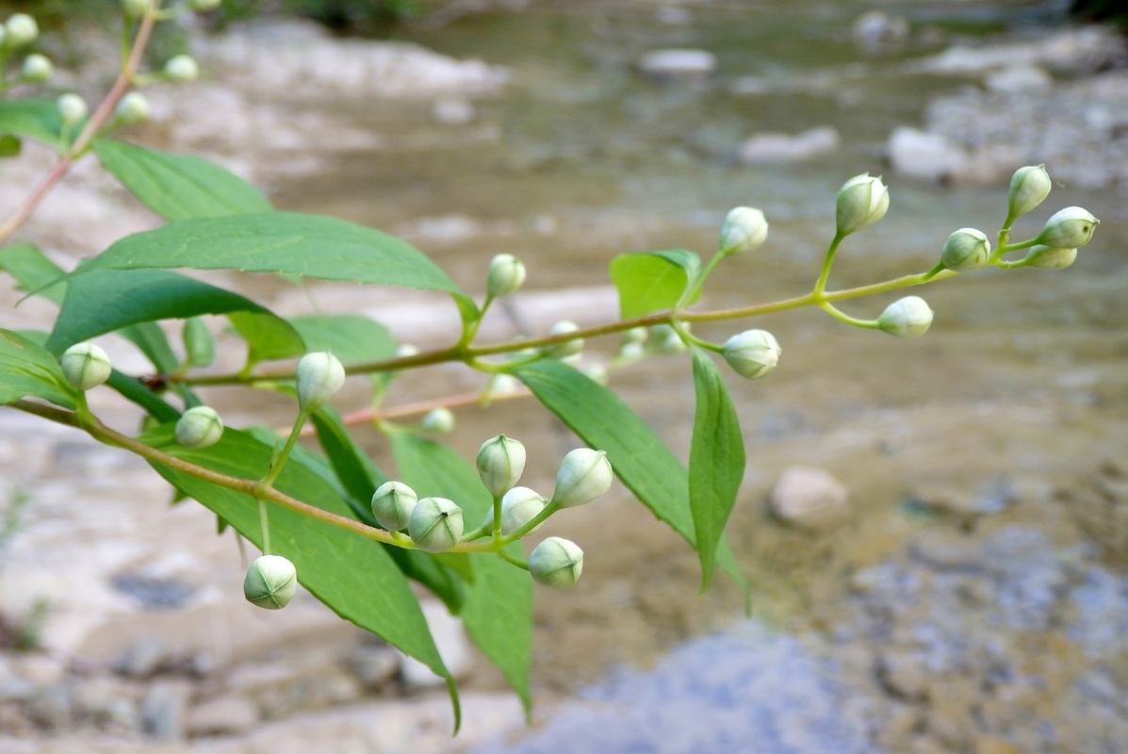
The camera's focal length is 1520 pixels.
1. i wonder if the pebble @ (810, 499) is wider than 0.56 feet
No.
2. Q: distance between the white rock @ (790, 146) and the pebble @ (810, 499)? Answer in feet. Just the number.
7.3
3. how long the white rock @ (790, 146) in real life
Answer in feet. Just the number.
0.9
